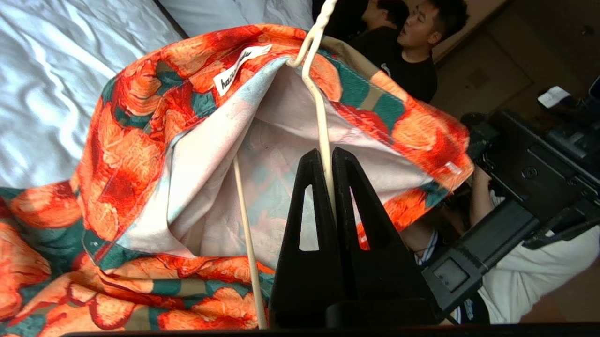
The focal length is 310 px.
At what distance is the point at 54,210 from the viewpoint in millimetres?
322

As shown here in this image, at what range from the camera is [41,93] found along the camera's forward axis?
43.3cm

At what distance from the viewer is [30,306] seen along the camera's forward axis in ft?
0.84

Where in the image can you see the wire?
(319, 112)

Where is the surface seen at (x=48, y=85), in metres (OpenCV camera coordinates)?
(-0.376, -0.133, 0.450)

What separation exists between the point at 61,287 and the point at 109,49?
1.638 feet

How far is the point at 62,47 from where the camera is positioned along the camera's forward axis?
51.3 cm

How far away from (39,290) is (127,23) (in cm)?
63.7

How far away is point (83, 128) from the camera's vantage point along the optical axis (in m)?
0.44

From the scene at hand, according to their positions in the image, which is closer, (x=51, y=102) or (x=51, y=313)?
(x=51, y=313)

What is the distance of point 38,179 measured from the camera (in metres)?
0.35

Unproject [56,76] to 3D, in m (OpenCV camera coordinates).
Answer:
(-0.383, -0.155, 0.472)

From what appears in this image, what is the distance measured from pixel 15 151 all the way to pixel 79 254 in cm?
16.4

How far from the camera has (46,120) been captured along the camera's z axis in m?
0.41

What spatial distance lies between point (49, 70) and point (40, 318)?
0.40 meters

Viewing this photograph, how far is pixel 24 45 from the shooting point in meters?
0.47
